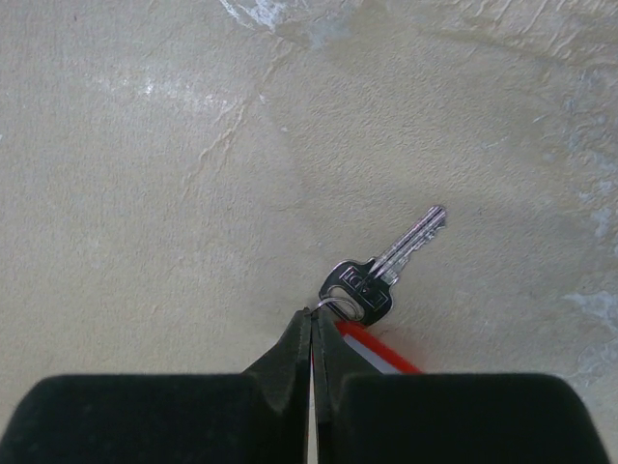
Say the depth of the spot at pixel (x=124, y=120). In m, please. 0.144
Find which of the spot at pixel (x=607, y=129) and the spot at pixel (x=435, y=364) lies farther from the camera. spot at pixel (x=435, y=364)
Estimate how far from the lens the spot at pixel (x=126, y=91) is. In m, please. 0.141
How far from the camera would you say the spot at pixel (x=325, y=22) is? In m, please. 0.127
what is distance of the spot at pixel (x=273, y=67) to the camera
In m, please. 0.132
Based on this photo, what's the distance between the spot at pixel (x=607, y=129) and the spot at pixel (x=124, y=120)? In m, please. 0.155
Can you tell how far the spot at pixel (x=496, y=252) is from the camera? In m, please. 0.139
